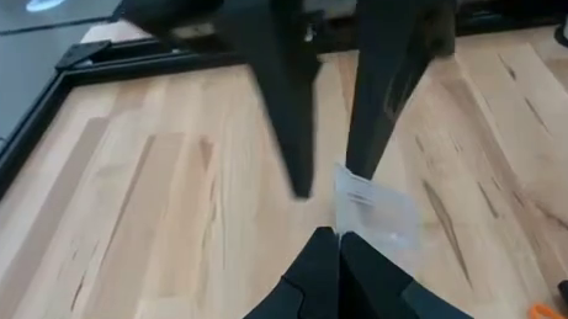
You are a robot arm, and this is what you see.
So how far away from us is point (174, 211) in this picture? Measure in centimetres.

37.3cm

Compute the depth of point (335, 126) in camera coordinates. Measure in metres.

0.419m

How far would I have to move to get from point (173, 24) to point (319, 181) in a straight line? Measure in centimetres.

21.6cm

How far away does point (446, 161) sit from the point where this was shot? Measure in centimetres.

35.9cm

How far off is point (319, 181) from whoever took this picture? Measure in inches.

14.5in

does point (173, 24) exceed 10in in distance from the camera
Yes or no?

No

